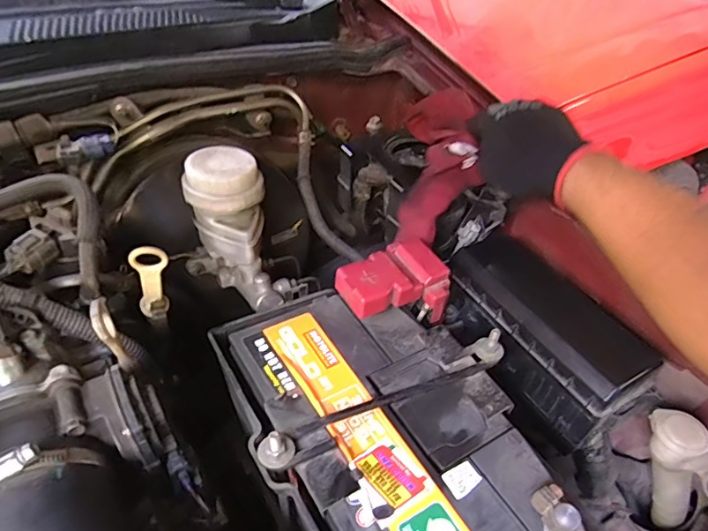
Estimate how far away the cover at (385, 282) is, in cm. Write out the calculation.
Edge pixels: (334, 281), (450, 281)
Actual span ≈ 11.0 cm
Span in the image = 450 − 334 = 116 px
Focal length ≈ 490 px
Distance from the camera = focal length × actual span / span in the image = 490 × 11.0 / 116 = 46.5 cm
